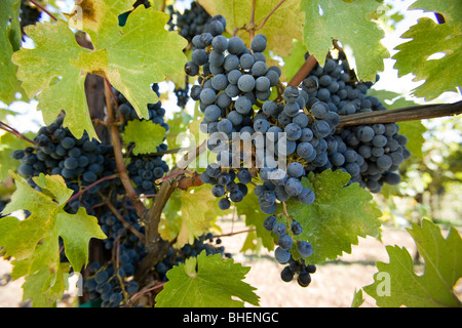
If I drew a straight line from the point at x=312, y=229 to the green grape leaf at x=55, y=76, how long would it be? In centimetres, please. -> 24.0 centimeters.
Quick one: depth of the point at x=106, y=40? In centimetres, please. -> 26.3 centimeters.
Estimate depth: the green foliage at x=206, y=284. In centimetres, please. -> 27.6 centimeters.
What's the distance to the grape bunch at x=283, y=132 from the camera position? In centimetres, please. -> 23.6 centimeters.
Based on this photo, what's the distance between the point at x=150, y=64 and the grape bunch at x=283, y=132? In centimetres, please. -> 11.9 centimeters.
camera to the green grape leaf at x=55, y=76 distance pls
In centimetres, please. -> 27.3 centimeters.
